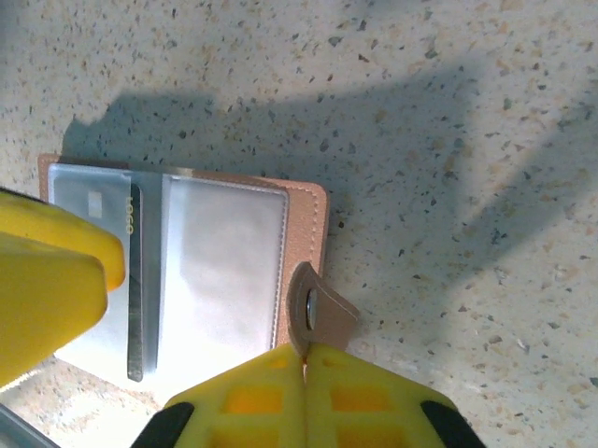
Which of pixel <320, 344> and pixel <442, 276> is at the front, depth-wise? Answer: Pixel <320, 344>
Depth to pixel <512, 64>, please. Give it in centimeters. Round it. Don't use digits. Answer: Ten centimetres
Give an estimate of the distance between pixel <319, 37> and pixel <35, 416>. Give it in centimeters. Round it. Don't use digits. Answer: Twenty-six centimetres
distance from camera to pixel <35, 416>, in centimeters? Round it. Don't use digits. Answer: Twenty-two centimetres
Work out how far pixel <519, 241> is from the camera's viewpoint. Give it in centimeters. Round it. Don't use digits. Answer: Ten centimetres
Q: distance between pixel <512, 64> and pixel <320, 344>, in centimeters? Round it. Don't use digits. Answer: Nine centimetres
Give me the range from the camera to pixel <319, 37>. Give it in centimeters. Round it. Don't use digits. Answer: Twelve centimetres
